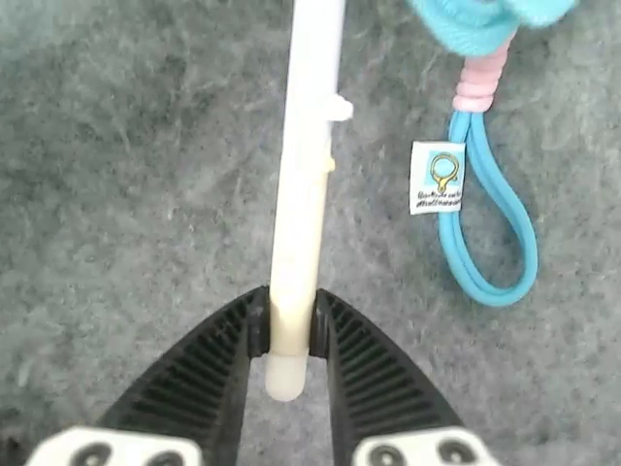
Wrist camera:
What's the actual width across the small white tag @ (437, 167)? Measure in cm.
2.4
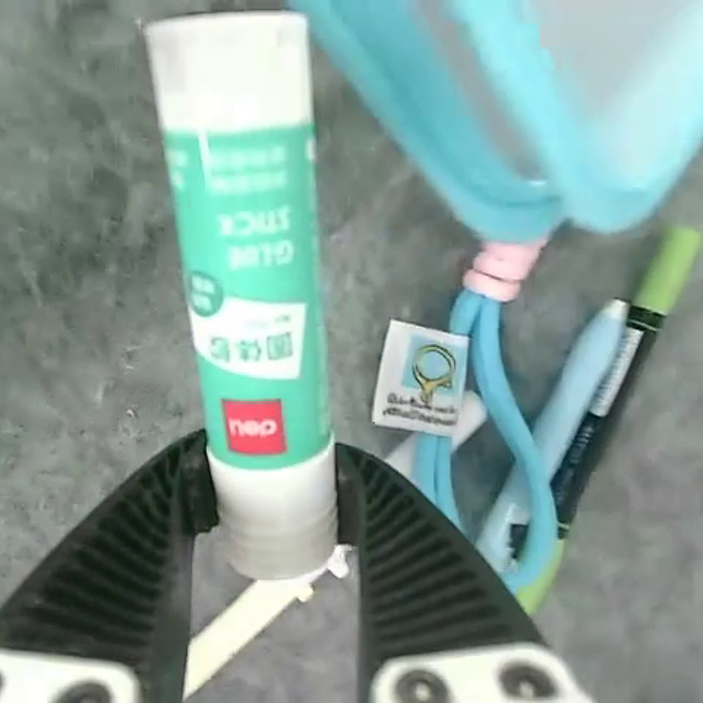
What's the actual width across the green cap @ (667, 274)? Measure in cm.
1.0
